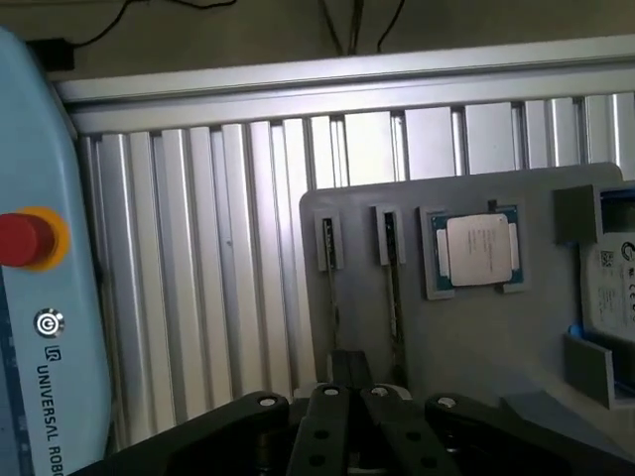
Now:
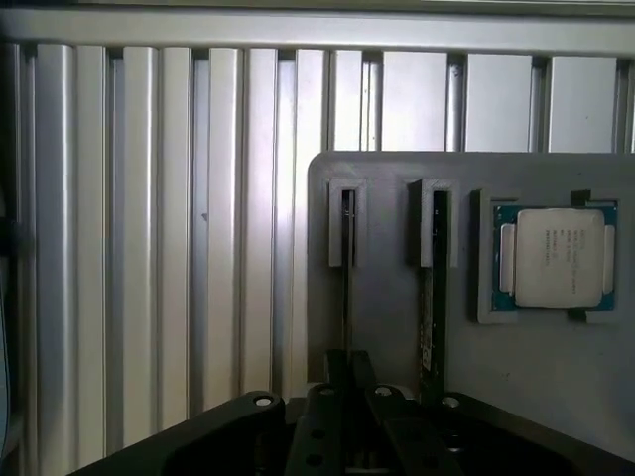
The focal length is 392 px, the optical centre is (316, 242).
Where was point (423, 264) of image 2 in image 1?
[383, 263]
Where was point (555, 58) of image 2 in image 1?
[466, 106]
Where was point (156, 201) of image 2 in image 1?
[194, 237]
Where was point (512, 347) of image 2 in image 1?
[457, 315]
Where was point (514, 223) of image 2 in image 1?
[445, 228]
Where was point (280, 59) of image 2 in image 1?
[272, 127]
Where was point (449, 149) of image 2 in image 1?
[398, 178]
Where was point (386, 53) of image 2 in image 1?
[346, 115]
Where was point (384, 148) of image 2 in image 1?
[351, 183]
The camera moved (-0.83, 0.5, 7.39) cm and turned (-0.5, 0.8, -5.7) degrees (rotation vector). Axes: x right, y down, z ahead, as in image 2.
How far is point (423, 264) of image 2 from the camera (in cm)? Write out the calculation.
Match in image 1: (383, 263)
Lens distortion: small
Corrected for the turn = (383, 263) rotated by (0.5, -0.8, 5.7) degrees = (375, 266)
Disparity in x = 375 - 423 = -48 px
Pixels from centre = 375 - 316 = 59 px
Depth = (focal length * move right - pixels from centre * move ahead) / disparity = (392 * (-0.83) - 59 * 7.39) / (-48) = (-325.36 - 436.01) / (-48) = -761.37 / (-48) = 15.9 cm
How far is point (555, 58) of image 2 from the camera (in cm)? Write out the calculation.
Match in image 1: (466, 106)
Lens distortion: small
Corrected for the turn = (466, 106) rotated by (0.5, -0.8, 5.7) degrees = (473, 118)
Disparity in x = 473 - 555 = -82 px
Pixels from centre = 473 - 316 = 157 px
Depth = (focal length * move right - pixels from centre * move ahead) / disparity = (392 * (-0.83) - 157 * 7.39) / (-82) = (-325.36 - 1160.23) / (-82) = -1485.59 / (-82) = 18.1 cm
